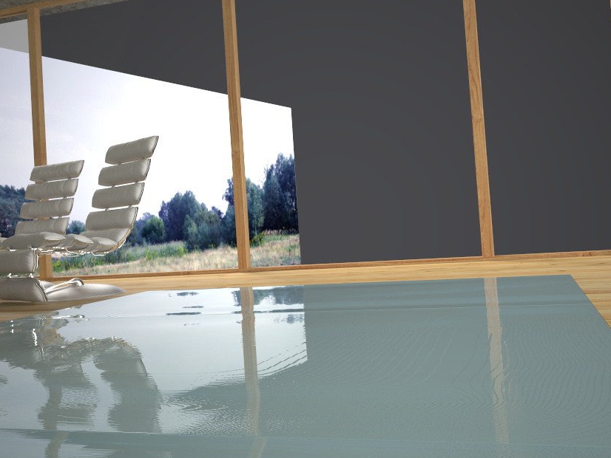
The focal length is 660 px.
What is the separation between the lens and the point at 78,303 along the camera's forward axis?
357 centimetres

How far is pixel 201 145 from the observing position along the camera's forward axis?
5.31m

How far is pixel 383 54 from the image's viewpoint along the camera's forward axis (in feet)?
15.8

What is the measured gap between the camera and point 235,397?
1.32 meters

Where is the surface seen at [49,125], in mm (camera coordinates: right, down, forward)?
(-2237, -910, 5773)

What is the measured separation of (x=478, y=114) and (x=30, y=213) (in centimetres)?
352

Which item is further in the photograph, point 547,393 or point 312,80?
point 312,80

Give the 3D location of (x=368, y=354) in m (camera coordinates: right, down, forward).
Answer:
(0.16, 0.31, 1.64)

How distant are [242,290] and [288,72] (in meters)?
2.13

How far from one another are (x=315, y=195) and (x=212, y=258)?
3.27 feet

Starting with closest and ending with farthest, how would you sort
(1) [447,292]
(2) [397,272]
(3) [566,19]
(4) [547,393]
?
(4) [547,393], (1) [447,292], (2) [397,272], (3) [566,19]

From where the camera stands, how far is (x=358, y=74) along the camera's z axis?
4879 millimetres

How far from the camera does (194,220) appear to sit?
17.5 feet

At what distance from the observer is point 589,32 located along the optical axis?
4.36 meters

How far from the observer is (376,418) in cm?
111

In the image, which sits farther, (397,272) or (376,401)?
(397,272)

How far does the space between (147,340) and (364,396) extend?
1.07 m

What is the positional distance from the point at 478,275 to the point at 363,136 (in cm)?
169

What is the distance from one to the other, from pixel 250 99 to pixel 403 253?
1.71 metres

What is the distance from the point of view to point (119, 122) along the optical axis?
18.2 feet

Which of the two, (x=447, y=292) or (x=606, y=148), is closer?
(x=447, y=292)

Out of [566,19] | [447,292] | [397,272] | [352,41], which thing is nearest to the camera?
[447,292]

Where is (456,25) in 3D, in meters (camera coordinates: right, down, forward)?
(1.09, -1.47, 4.64)
